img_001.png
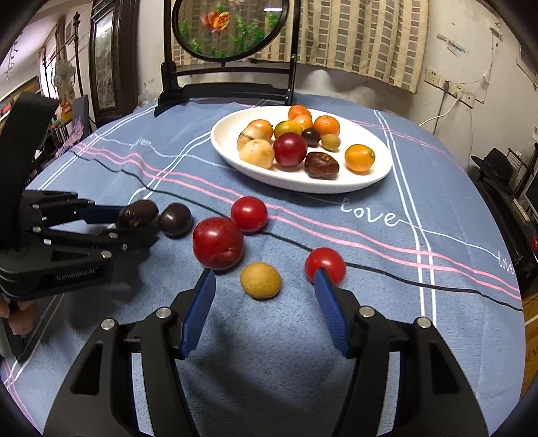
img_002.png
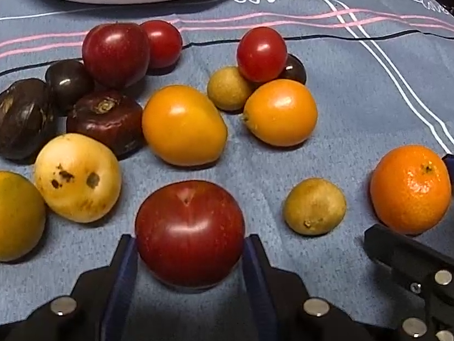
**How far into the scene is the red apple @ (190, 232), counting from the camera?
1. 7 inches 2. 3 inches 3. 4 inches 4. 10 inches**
3

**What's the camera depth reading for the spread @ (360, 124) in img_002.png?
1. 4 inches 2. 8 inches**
2

